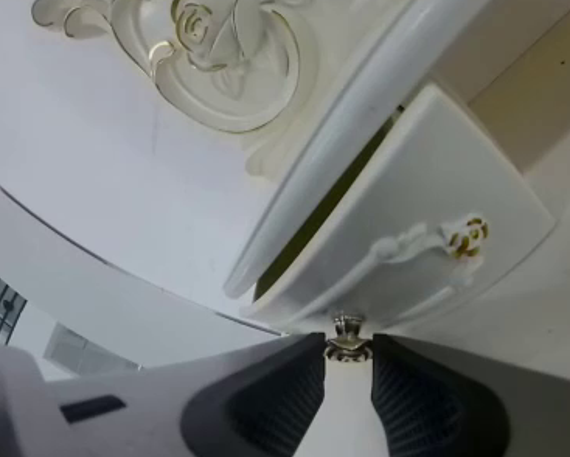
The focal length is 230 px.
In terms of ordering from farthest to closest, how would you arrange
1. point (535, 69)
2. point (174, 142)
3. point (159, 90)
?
1. point (174, 142)
2. point (159, 90)
3. point (535, 69)

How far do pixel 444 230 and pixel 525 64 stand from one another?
5.37 inches

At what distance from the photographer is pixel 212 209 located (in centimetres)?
36.3

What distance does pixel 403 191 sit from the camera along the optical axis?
67 mm

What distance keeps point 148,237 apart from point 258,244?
504mm

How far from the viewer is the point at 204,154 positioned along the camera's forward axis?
285 millimetres

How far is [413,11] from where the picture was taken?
0.097 feet

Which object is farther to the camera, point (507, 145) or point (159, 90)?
point (159, 90)

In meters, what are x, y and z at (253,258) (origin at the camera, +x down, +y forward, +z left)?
(0.012, 0.096, 0.013)

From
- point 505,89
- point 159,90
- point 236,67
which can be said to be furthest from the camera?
point 159,90

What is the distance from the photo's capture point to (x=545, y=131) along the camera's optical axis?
0.061 m

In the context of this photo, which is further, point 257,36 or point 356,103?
point 257,36

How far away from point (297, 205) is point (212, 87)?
6.76 inches

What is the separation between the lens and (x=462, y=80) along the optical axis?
0.112 meters

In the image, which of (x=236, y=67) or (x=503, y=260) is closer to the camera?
(x=503, y=260)

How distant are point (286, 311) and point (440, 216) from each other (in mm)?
84

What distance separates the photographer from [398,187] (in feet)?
0.217

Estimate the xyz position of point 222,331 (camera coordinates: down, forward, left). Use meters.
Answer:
(0.341, 0.779, 0.217)

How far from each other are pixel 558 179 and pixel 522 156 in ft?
0.083

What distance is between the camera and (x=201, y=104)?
0.193 m

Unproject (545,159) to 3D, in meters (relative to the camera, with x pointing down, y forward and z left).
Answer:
(-0.030, 0.059, -0.110)

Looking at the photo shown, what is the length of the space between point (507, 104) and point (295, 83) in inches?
5.68

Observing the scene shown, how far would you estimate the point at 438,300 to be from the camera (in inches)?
3.56
